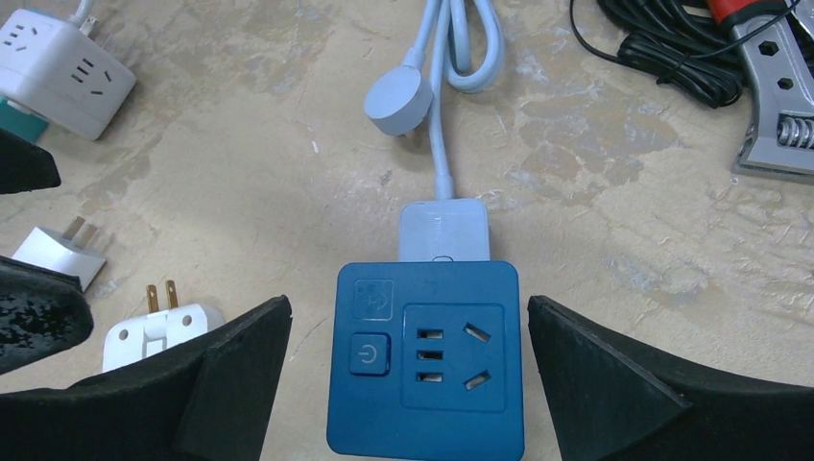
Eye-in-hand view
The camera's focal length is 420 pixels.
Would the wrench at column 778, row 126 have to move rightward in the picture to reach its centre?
no
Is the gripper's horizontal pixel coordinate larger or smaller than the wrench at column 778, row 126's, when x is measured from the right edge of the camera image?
larger
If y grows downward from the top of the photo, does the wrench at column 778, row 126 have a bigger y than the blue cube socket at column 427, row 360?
no
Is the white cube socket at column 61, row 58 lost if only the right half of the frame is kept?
yes
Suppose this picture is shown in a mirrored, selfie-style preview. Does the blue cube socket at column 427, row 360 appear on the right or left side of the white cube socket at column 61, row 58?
left
